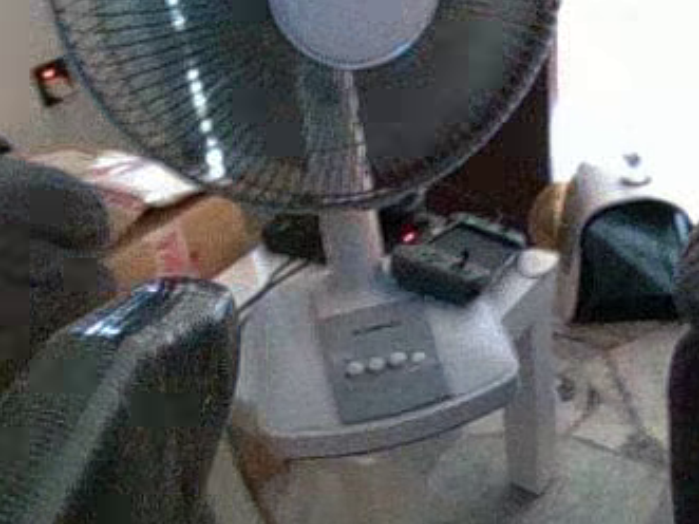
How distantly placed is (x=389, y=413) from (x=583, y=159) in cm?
75.5

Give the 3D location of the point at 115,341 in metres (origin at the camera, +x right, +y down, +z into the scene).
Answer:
(-0.021, 0.007, 0.079)

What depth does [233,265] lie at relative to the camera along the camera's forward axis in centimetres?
108.8

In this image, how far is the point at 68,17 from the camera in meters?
0.55

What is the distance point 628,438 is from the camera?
1.14 m

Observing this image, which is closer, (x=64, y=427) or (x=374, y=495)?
(x=64, y=427)

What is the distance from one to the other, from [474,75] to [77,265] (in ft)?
1.36

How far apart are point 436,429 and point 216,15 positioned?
399 millimetres

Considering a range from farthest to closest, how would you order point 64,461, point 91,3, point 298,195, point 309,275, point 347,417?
point 309,275
point 347,417
point 298,195
point 91,3
point 64,461

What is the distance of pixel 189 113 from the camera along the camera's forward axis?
607mm

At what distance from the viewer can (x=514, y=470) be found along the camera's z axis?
43.17 inches

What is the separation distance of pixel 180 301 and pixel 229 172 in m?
0.55

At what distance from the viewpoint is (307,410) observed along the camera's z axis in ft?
2.52

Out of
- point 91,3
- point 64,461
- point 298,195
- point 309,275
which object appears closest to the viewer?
point 64,461

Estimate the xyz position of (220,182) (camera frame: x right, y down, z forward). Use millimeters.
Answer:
(-93, -58, 637)

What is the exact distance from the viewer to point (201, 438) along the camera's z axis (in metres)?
0.09

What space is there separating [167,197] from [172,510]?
956 millimetres

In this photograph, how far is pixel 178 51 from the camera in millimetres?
587

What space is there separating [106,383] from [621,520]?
1.07 m

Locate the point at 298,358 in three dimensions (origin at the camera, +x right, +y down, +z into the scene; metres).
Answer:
(-0.046, 0.091, 0.820)

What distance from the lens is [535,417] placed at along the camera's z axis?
1.02m

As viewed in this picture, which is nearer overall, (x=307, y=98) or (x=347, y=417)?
(x=307, y=98)

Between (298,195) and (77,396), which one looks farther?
(298,195)
